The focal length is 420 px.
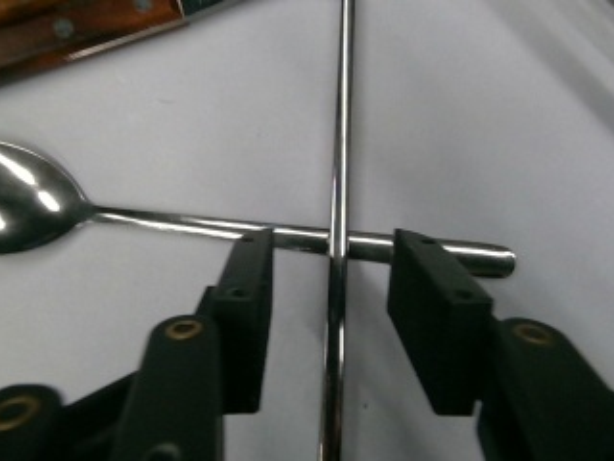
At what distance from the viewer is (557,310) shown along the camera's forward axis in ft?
0.412

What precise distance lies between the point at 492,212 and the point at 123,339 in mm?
120

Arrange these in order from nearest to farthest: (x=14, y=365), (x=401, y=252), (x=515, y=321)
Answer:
(x=515, y=321), (x=401, y=252), (x=14, y=365)

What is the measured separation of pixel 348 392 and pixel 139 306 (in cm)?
6.9

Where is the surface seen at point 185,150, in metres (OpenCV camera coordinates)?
(-0.039, -0.026, 0.133)

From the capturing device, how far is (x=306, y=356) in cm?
12.5

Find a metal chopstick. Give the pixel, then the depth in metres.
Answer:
(344, 106), 0.133 metres

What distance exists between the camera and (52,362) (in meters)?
0.126

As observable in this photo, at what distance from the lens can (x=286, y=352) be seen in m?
0.125

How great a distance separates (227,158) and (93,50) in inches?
2.23

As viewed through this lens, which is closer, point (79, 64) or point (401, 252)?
point (401, 252)

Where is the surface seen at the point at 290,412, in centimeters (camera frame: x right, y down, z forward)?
(-0.5, 5.4, 12.3)

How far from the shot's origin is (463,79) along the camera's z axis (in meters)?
0.134

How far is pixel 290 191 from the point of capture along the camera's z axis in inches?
5.14

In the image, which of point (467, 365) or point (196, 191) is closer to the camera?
point (467, 365)

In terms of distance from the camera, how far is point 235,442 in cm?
12.2

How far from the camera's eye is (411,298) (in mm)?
88

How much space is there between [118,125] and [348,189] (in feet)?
0.256
